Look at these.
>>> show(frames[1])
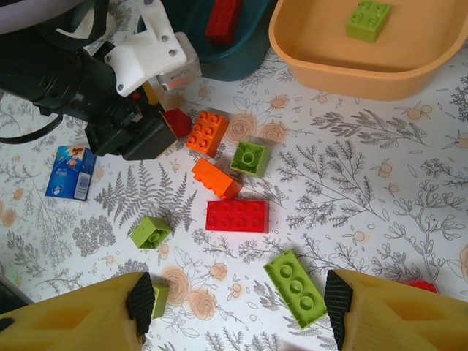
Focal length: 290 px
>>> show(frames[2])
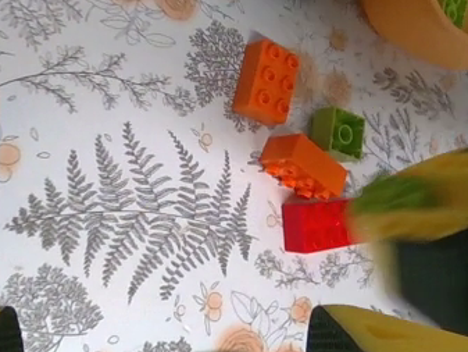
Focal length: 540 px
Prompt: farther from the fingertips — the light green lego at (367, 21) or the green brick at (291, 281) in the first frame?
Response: light green lego

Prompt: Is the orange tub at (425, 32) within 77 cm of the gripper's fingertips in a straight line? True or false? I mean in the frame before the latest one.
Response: True.

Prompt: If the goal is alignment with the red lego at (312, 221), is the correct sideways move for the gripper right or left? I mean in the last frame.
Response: right

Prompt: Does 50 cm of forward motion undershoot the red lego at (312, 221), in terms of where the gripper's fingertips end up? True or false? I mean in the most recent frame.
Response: False.

